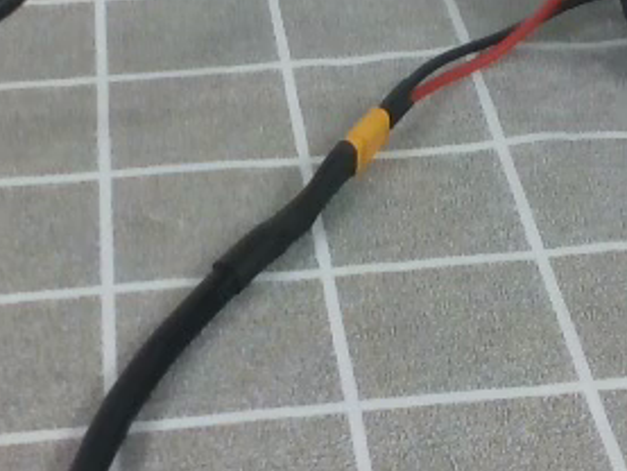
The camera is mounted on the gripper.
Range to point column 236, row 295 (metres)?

0.30 m

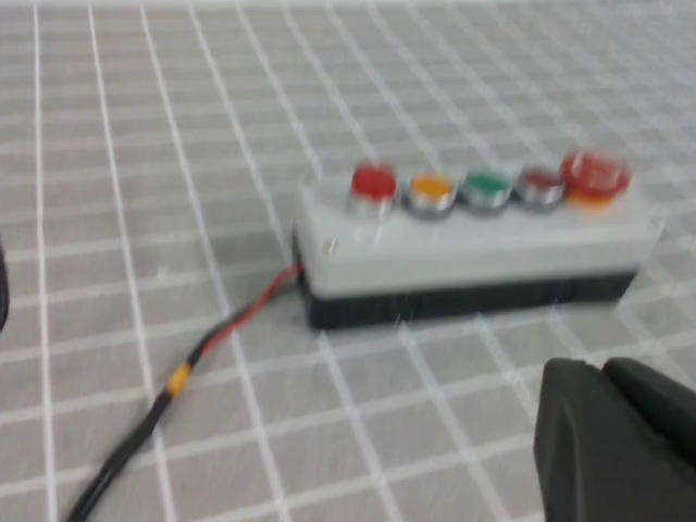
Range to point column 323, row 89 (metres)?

0.57 m

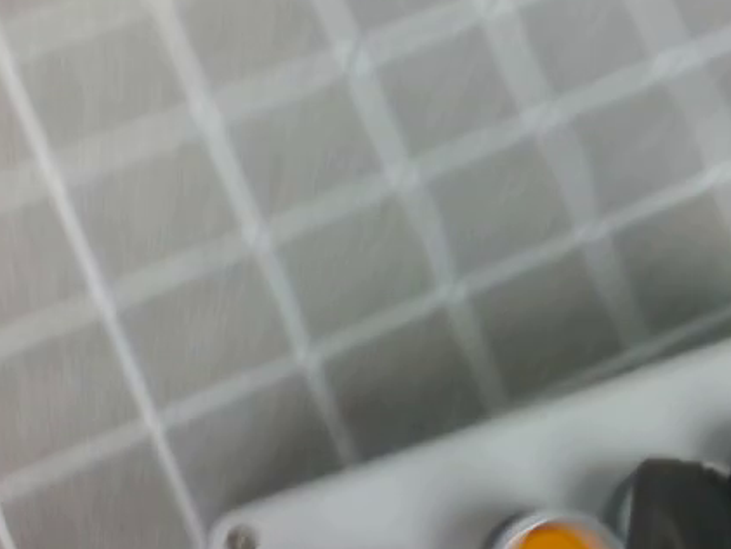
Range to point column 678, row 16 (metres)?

0.37 m

